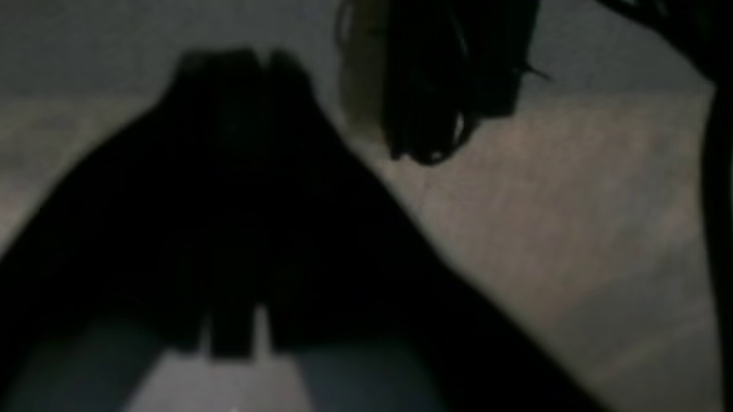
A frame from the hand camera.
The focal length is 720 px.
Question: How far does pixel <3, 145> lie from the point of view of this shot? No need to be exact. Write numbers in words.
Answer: Seventy-four centimetres.

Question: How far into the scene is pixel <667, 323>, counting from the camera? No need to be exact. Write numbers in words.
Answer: One hundred three centimetres.

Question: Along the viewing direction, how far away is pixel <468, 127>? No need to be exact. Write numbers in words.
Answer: Seventy-two centimetres.

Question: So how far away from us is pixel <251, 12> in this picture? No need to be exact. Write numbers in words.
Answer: Sixty-seven centimetres.

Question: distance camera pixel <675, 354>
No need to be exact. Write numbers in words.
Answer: One hundred eight centimetres.

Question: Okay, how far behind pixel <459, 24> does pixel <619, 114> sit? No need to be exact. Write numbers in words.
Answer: Eighteen centimetres.

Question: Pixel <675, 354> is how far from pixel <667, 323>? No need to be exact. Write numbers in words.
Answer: Seven centimetres.

